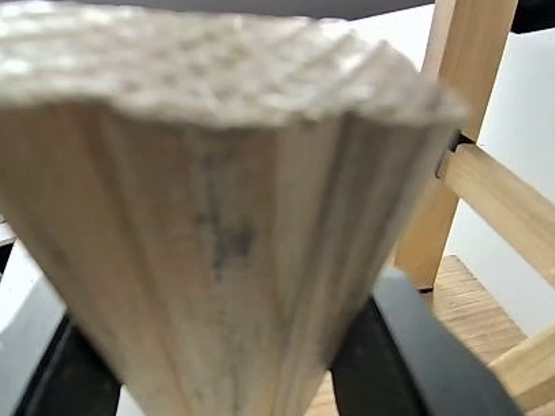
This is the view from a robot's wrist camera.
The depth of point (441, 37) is 9 inches.
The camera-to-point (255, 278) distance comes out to 2 inches.
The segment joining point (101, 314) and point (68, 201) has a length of 1 inch.
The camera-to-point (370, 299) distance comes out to 3 inches.
